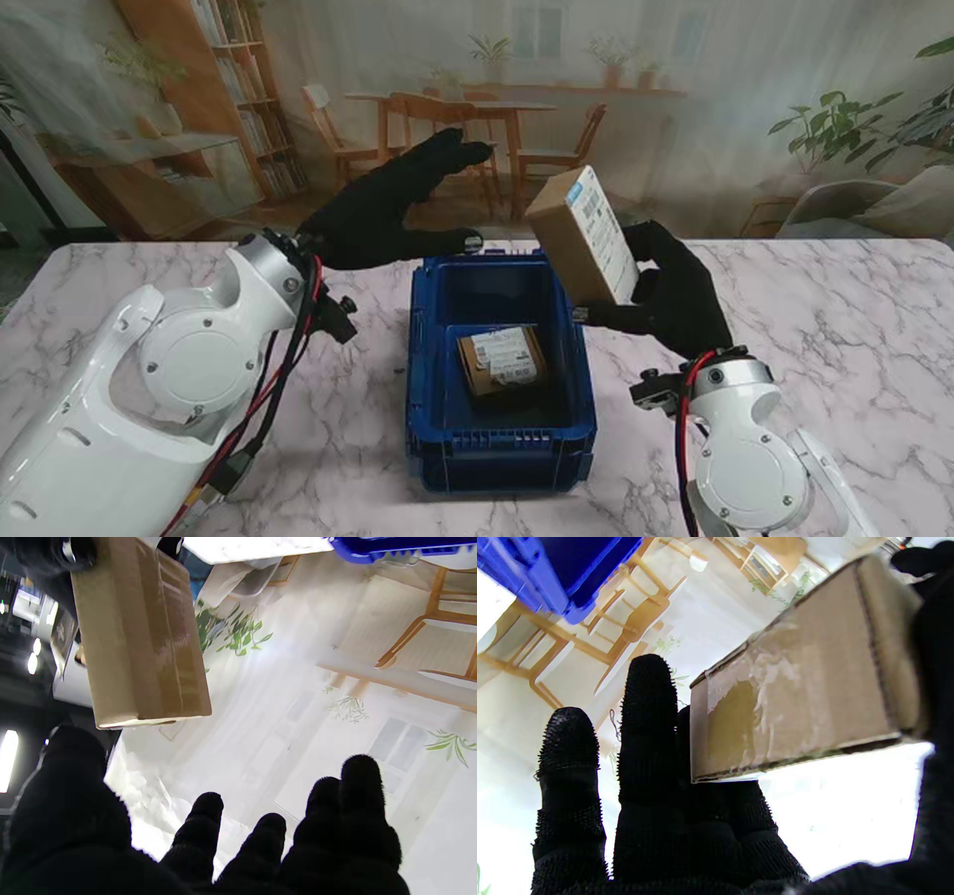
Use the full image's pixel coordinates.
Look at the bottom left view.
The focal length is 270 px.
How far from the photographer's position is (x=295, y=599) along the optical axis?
76.0 centimetres

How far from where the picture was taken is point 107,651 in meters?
0.177

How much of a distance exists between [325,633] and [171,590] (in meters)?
0.613

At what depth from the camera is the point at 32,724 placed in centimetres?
348.4

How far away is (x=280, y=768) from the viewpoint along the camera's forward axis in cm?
66.1

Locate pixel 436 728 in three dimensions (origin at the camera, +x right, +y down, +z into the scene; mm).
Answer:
(386, 25, 532)

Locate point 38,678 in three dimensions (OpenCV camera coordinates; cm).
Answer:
(-283.3, -53.0, 378.7)

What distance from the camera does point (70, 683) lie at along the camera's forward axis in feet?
11.502

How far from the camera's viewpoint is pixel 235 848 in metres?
0.643

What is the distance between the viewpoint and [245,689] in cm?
80.6

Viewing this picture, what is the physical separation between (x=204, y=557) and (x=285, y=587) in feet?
1.026

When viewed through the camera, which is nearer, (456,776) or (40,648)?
(456,776)

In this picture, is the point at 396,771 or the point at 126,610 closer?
the point at 126,610

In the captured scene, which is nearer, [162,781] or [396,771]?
[396,771]

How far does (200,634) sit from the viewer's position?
0.967 m

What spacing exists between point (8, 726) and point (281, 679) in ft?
12.727

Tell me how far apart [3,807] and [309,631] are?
11.059 ft
